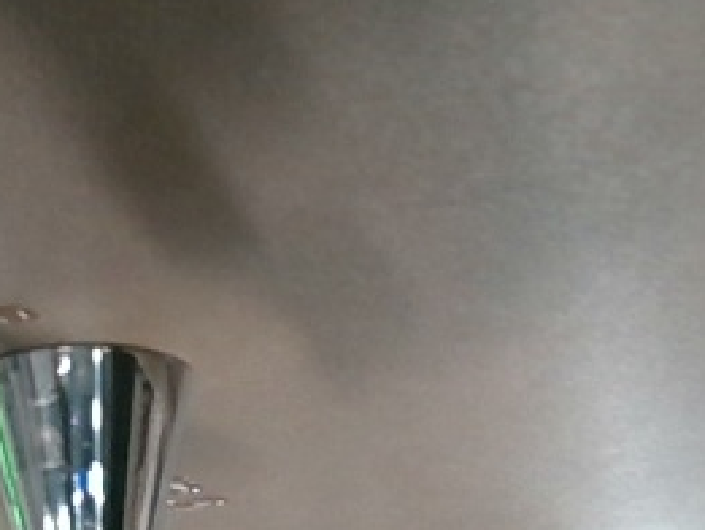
Would the point at 420,379 be more than 40 centimeters from the camera in this shot? no
Tell me the distance from the viewpoint to the point at 20,266. (in centimetres) Digits only. 13.9
If I drew a straight line from the point at 420,379 to the point at 617,488, how long would it be, in centimetres? Digits only. 15.8
Range to the point at 617,488, in centimetres? Digits only. 34.0
Depth to the point at 582,171, please. (in centimetres) Digits only. 13.6
